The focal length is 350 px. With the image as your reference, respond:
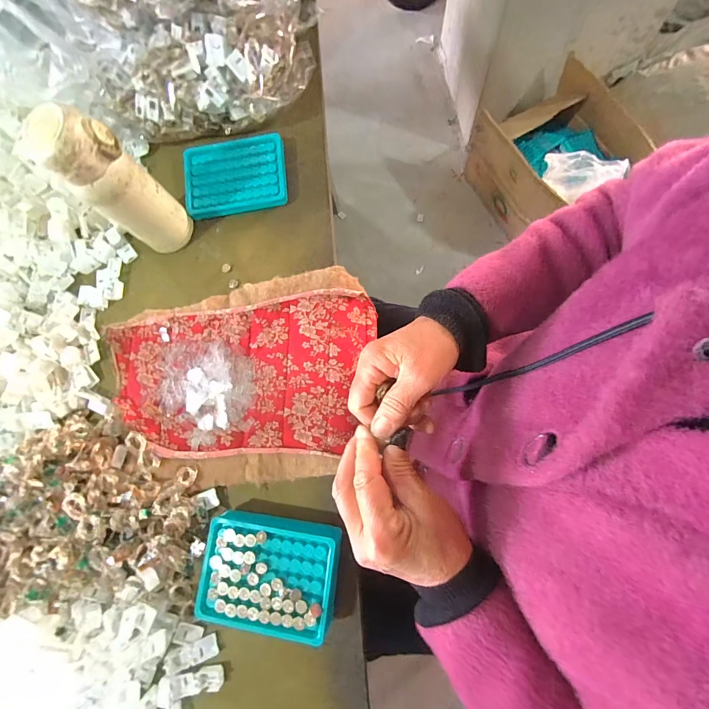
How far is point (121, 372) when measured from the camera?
0.434 m

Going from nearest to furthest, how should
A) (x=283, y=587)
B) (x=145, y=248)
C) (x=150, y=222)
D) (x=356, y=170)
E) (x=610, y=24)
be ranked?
(x=283, y=587) < (x=150, y=222) < (x=145, y=248) < (x=610, y=24) < (x=356, y=170)

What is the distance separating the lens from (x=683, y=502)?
15.9cm

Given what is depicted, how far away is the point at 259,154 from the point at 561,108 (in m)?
0.918

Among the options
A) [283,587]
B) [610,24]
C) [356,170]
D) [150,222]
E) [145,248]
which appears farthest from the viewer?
[356,170]

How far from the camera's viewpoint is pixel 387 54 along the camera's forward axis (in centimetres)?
133.2

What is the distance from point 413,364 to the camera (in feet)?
0.898

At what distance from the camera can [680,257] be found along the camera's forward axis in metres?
0.198

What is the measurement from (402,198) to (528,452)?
3.795 ft

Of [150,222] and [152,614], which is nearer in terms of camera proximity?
[152,614]

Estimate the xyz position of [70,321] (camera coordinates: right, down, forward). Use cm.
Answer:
(-36.4, -4.2, 44.4)

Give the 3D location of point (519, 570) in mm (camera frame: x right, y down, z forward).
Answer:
(108, 141, 226)

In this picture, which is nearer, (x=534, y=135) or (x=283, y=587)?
(x=283, y=587)

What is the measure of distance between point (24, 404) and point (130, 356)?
135mm

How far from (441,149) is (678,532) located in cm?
133.7

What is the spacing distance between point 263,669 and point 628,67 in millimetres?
1537

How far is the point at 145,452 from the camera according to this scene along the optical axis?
1.308ft

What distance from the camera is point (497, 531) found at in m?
0.261

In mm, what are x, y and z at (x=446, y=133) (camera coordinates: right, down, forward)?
(326, -778, 1221)

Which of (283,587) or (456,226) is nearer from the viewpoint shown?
(283,587)

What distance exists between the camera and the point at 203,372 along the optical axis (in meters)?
0.413

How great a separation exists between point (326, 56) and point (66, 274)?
1383 millimetres

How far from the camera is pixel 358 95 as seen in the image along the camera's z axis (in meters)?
1.381
